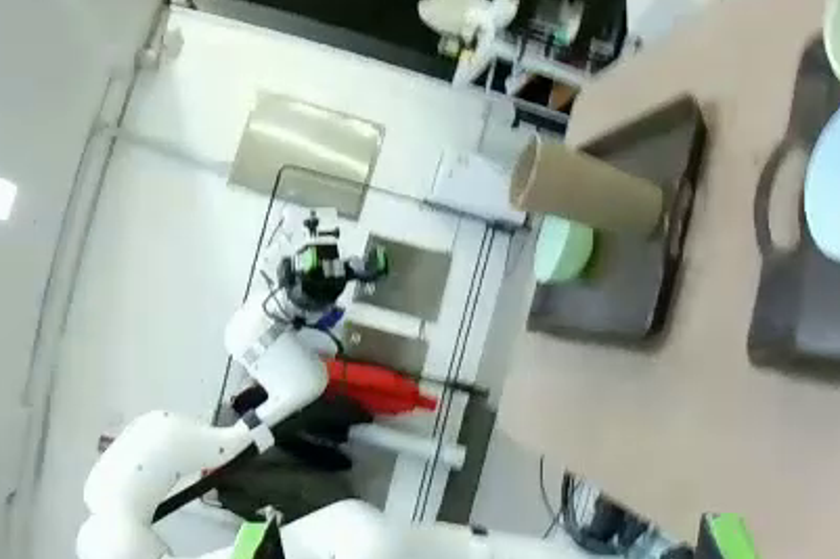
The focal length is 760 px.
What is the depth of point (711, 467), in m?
0.615
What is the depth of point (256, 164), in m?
4.302
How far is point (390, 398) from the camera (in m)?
4.380
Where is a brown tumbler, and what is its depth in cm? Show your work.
Location: (560, 181)
Opposite edges: (579, 221), (596, 158)
Span in pixels = sqrt((596 - 579)**2 + (221 - 158)**2) = 65 px
Actual span ~ 7.0 cm
Distance from the camera = focal length * actual span / span in pixels = 760 * 7.0 / 65 = 81.8 cm
